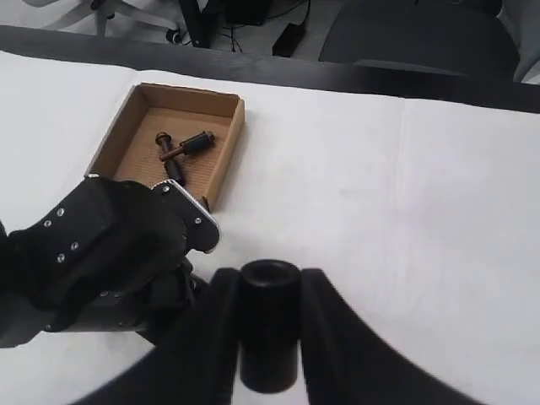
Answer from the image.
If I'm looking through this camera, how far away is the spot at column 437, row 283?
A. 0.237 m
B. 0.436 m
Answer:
B
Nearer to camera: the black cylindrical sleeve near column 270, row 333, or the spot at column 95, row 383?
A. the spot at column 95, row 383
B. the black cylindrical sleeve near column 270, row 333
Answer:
B
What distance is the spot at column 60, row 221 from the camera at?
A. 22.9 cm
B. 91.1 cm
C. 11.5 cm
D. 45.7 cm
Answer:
A
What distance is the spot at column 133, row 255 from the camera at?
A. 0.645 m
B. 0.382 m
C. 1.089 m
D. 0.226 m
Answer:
D
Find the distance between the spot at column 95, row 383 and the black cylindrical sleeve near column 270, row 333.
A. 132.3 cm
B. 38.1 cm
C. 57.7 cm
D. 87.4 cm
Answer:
B
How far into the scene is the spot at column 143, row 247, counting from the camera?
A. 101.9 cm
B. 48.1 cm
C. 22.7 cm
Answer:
C
